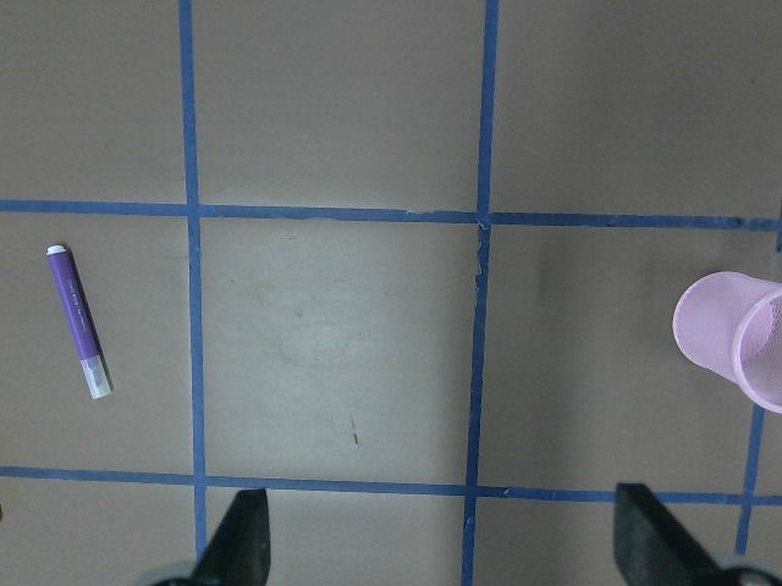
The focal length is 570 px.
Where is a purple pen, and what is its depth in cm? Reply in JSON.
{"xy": [61, 263], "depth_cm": 47.3}
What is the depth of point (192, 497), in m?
0.510
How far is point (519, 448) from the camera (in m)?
0.492
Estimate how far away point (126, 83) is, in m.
0.457
